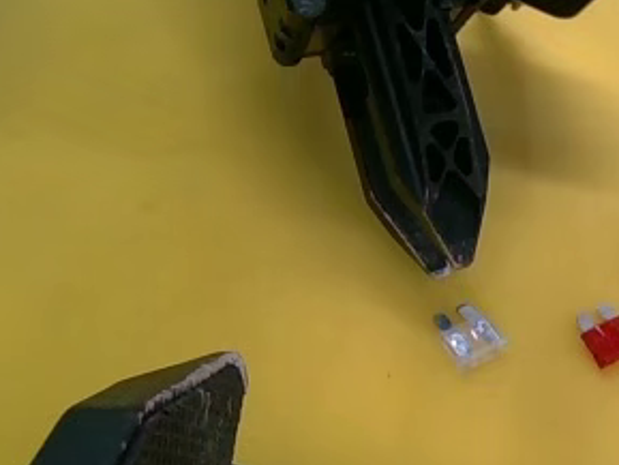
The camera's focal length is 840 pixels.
Of the point at (140,421) and the point at (129,213), the one farther from the camera is the point at (129,213).
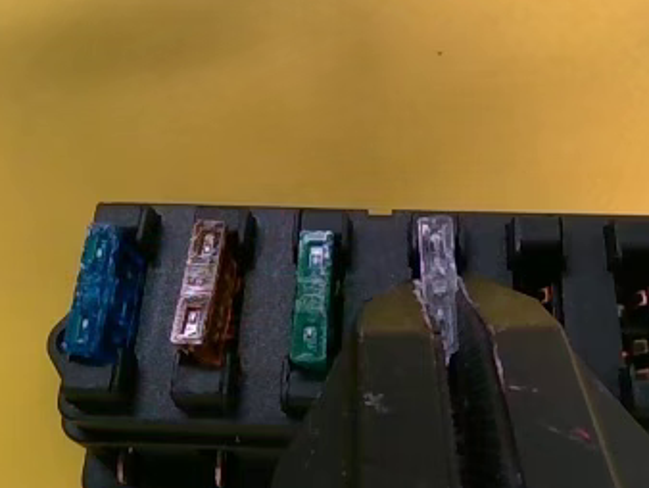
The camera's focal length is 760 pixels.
Of the point at (183,8) and the point at (62,469), the one farther from the camera is the point at (183,8).
